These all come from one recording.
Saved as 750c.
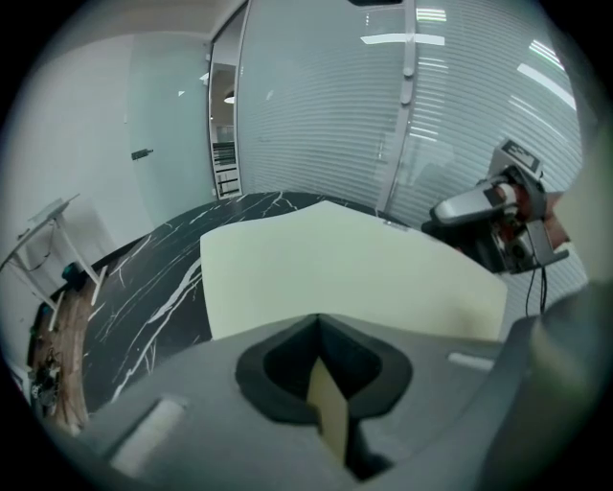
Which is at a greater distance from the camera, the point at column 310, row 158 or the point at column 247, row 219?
the point at column 310, row 158
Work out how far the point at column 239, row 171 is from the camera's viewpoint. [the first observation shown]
101.9 centimetres
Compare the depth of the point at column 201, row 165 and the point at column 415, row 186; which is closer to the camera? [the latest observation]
the point at column 415, row 186
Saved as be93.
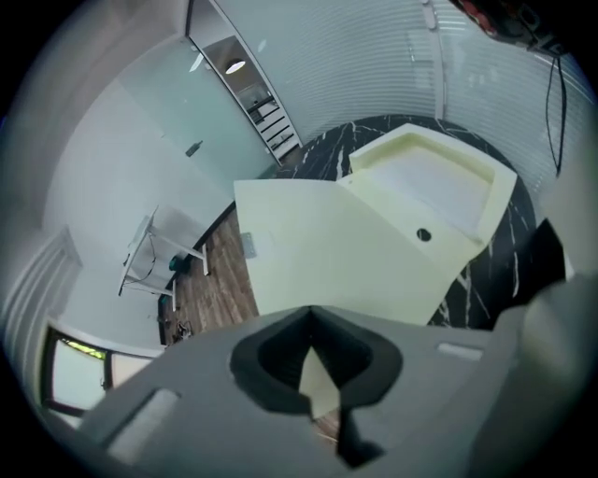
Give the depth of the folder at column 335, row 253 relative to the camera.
13.6 centimetres
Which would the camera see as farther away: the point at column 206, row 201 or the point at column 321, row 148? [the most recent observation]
the point at column 206, row 201
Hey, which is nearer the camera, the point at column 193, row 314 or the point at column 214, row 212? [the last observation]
the point at column 193, row 314
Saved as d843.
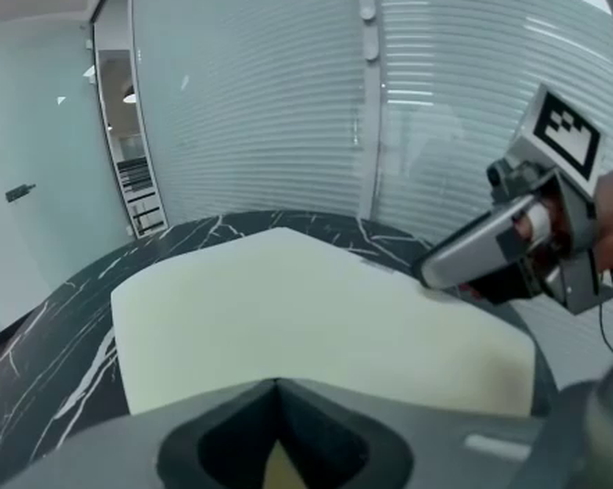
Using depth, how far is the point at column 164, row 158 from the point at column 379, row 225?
99.8 centimetres
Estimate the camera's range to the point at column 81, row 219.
109.0 centimetres
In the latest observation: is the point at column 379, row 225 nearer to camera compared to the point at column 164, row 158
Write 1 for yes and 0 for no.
1
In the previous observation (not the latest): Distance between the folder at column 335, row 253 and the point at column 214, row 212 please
221.7 centimetres
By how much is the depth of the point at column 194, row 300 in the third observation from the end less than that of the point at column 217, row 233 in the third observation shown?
28.9 centimetres
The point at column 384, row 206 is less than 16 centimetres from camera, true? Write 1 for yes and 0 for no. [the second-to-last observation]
0
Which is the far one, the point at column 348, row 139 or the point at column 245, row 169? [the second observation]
the point at column 245, row 169
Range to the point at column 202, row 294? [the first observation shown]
17.9 centimetres
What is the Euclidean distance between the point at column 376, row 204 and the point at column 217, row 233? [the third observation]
39.4 centimetres
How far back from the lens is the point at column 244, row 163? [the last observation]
67.4 centimetres
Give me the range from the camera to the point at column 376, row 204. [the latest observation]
53.2 centimetres
